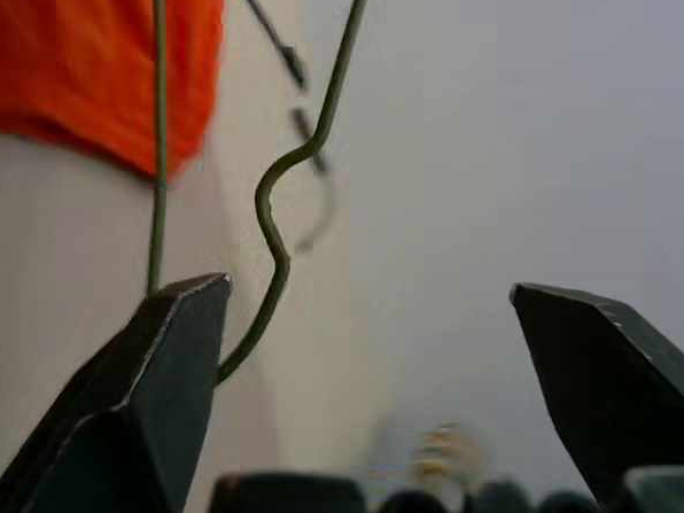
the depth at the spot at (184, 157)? Roughly 37.2 cm.
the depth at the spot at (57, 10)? Roughly 24.3 cm.
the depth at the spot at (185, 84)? Roughly 36.7 cm.
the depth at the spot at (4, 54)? Roughly 22.3 cm.
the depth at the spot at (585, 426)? Roughly 7.4 cm.
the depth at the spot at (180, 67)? Roughly 36.2 cm.
